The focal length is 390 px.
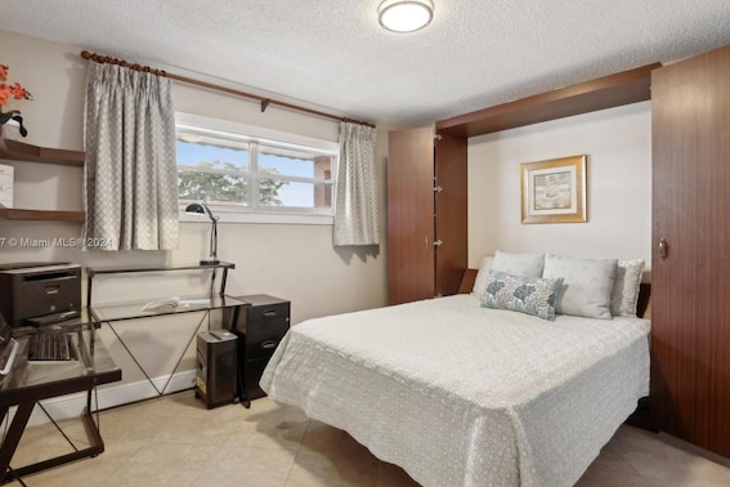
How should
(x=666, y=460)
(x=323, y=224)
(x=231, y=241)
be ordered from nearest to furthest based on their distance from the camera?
(x=666, y=460) → (x=231, y=241) → (x=323, y=224)

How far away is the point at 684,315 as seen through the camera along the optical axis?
2.27m

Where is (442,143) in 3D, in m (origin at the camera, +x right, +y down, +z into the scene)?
(0.75, -0.97, 3.74)

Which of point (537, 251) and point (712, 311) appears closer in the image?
point (712, 311)

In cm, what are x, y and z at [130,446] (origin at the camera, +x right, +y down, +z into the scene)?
(-131, 113, 214)

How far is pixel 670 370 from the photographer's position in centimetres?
232

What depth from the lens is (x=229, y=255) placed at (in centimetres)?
312

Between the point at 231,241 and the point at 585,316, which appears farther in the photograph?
the point at 231,241

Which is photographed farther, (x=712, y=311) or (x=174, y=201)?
(x=174, y=201)

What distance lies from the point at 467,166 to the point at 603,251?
4.90 feet

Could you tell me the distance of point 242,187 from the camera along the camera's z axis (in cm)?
330

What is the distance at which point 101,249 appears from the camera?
8.07 feet

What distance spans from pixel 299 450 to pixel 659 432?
7.13ft

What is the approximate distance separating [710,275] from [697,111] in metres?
0.92

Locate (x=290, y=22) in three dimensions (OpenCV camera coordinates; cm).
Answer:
(-42, -125, 217)

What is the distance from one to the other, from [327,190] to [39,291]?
95.0 inches

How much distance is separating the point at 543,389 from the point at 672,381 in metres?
1.44

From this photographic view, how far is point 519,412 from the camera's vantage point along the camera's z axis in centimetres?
134

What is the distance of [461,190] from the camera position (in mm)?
3918

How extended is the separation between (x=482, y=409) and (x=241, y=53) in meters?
2.52

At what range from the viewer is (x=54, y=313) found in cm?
208

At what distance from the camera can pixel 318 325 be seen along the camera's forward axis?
7.54ft

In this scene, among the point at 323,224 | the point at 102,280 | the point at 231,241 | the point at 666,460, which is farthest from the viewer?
the point at 323,224
